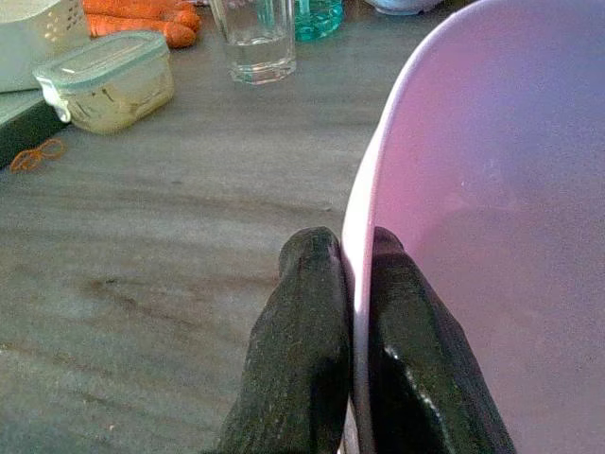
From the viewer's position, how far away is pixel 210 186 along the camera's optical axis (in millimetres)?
226

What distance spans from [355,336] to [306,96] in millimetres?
259

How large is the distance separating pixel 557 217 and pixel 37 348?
8.26 inches

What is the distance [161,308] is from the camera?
167mm

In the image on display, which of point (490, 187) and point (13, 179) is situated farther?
point (13, 179)

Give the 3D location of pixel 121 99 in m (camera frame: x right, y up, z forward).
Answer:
(-0.127, 0.088, 0.269)

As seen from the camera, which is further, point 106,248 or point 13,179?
point 13,179

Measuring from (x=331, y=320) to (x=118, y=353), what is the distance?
0.127m

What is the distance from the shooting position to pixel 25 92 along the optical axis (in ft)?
0.983

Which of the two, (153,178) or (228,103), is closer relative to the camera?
(153,178)

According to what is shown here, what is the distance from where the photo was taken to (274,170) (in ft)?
0.757

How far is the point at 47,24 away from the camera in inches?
11.09

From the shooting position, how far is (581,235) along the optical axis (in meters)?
0.135

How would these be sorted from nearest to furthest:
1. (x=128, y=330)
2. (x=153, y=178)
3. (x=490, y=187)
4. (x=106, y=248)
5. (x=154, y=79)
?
(x=490, y=187)
(x=128, y=330)
(x=106, y=248)
(x=153, y=178)
(x=154, y=79)

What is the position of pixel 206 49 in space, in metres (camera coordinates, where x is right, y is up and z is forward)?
(-0.096, 0.176, 0.384)

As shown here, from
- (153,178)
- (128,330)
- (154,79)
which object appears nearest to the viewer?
(128,330)

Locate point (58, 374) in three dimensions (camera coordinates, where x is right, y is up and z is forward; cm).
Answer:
(-9.6, -5.9, 15.1)

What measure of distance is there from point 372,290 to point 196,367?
0.105 m

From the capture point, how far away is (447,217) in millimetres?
129

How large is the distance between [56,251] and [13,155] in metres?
0.119

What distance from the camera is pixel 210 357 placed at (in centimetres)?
14.9

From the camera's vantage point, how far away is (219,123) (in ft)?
0.916

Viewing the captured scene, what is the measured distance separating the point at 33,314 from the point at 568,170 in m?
0.223
